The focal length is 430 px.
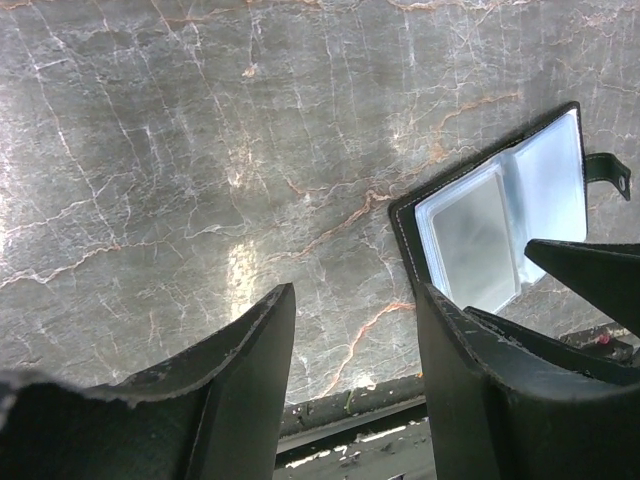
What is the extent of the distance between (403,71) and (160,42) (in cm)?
10.8

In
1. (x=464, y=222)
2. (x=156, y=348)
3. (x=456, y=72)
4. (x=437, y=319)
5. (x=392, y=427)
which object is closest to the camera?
(x=437, y=319)

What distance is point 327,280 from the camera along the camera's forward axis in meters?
0.22

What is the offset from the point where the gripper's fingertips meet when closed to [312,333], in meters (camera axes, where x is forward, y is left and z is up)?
(0.072, 0.016, -0.028)

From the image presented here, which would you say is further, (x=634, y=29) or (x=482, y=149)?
(x=634, y=29)

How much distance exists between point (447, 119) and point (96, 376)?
0.20m

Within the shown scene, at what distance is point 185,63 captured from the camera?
0.540 feet

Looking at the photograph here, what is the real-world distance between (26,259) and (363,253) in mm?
139

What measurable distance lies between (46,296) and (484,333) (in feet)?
0.50

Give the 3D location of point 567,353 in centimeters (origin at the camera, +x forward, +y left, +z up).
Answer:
(17.0, -10.3, -4.7)

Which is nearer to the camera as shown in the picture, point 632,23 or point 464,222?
point 464,222

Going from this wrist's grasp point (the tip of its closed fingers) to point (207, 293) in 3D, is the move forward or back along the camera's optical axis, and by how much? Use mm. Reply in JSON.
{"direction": "forward", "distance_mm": 43}

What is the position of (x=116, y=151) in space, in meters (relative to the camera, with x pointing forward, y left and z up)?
(0.163, 0.073, 0.032)

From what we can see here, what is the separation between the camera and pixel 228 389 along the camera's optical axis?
75mm

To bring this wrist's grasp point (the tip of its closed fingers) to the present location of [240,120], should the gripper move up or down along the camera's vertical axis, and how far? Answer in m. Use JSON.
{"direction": "up", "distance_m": 0.067}

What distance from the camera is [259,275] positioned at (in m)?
0.20

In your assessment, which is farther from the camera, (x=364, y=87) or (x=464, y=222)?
(x=464, y=222)

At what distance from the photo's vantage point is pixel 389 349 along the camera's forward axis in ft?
0.82

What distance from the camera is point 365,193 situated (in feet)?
0.70

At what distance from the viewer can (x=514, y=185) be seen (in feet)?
0.82

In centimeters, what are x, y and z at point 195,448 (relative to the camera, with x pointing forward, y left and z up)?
(6.1, 1.7, -2.8)

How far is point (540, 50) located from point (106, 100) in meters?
0.23

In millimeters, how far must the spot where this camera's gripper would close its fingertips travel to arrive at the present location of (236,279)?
68

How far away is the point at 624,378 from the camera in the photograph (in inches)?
5.67

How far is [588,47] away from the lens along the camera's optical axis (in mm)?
259

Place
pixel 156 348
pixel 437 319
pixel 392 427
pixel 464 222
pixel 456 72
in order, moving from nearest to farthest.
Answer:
pixel 437 319 → pixel 156 348 → pixel 456 72 → pixel 464 222 → pixel 392 427

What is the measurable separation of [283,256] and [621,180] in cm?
25.3
